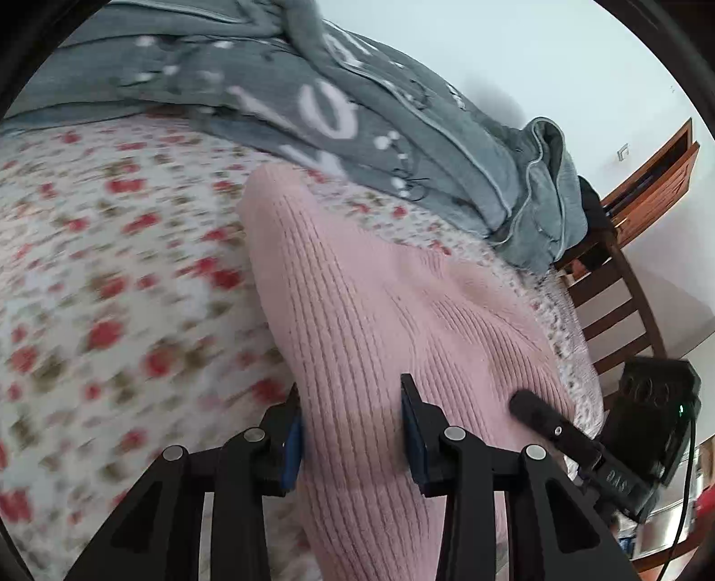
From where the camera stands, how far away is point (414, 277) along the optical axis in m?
0.218

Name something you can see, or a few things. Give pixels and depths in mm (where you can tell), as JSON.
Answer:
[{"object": "grey printed blanket", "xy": [340, 115], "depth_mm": 311}, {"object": "pink ribbed knit sweater", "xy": [358, 313], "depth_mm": 115}, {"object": "floral bedsheet", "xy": [109, 268]}]

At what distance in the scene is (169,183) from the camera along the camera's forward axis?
220 millimetres

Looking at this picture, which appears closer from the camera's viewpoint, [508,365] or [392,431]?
[392,431]

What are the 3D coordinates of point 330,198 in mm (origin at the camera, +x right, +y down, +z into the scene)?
(-34, -119, 345)

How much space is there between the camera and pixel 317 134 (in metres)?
0.321

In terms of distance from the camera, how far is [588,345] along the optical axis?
63.2 cm

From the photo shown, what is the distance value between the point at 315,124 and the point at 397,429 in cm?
34.6

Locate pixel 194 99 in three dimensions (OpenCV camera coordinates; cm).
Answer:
(-19.6, -24.0, 23.6)

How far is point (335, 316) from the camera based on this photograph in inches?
4.34

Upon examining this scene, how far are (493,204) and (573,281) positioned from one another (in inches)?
19.97

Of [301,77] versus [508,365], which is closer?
[508,365]

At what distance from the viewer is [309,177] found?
34.5 centimetres

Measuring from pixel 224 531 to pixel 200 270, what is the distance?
0.638 feet

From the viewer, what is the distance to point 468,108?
1.894ft

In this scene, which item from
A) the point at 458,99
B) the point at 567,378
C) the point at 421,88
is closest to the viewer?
the point at 421,88

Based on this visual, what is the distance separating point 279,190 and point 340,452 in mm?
151

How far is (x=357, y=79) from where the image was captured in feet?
0.992
